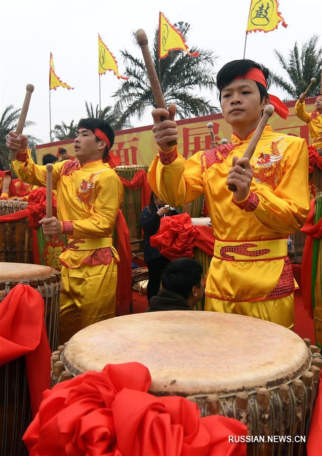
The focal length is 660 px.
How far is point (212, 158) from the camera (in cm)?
248.8
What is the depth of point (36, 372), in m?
2.303
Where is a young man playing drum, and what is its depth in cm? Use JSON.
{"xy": [251, 201], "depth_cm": 220.4}
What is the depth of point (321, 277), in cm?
288.3
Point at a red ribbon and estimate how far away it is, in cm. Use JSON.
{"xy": [182, 237], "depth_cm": 337.0}
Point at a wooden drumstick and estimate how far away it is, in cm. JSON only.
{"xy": [151, 73], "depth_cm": 205.4}
